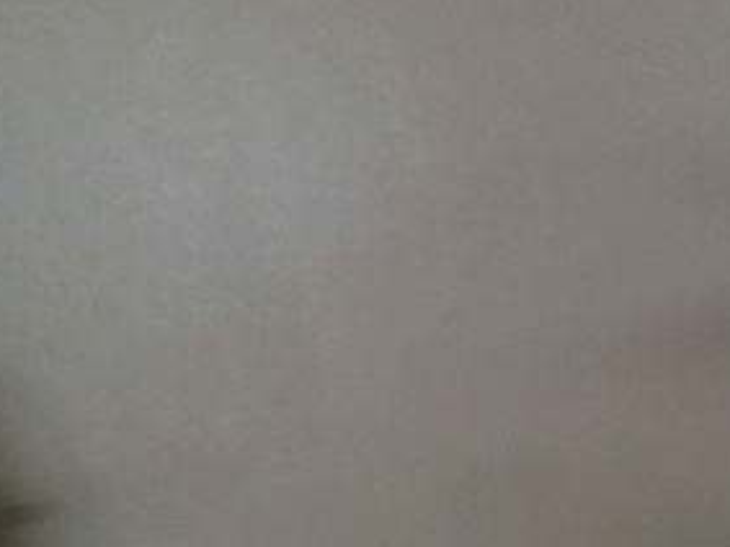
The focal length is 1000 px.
Q1. How far away does the spot at pixel column 187, row 233 sit from the point where this was shot? In m, please.
A1. 0.549 m

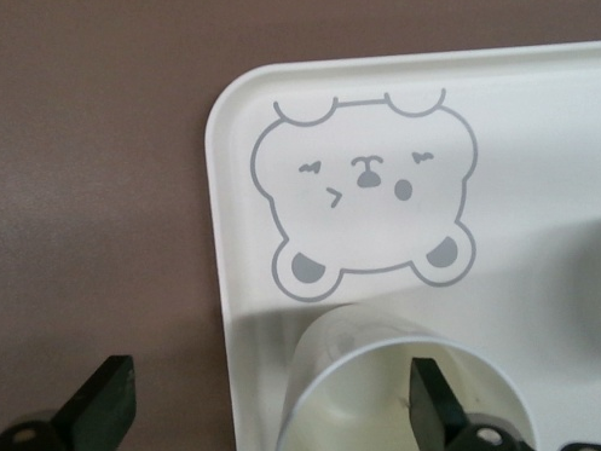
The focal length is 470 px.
Q2. How far away does the spot at pixel column 467, row 206 sit from the point where this was shot? In m, please.
A2. 0.215 m

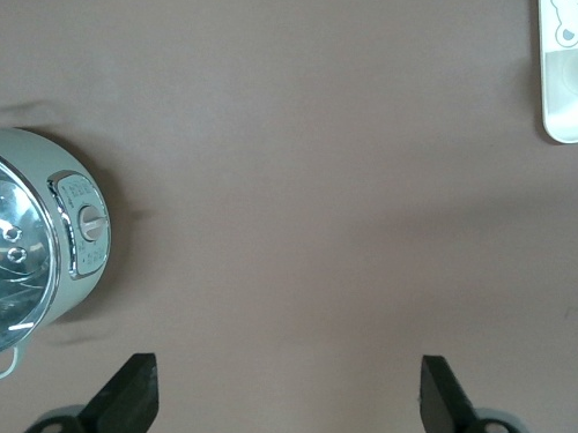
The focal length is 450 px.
Q3. How far away does the spot at pixel column 402, row 222 sit from the point where this was shot? In m, please.
A3. 0.579 m

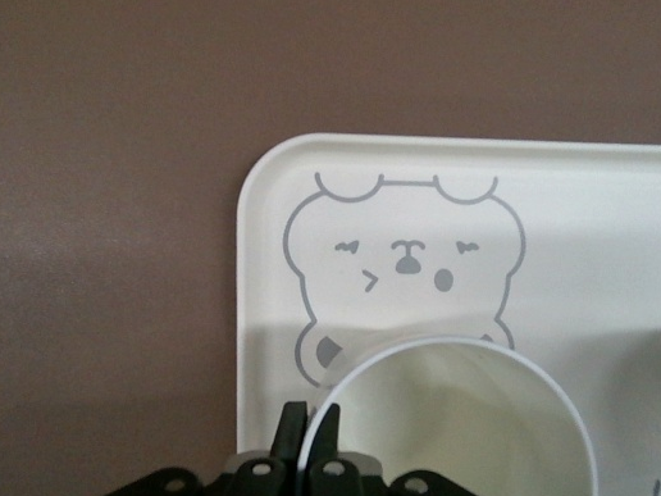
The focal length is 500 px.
Q4. How far away does the spot at pixel column 179, row 86 sit from the point where this was shot? In m, please.
A4. 0.206 m

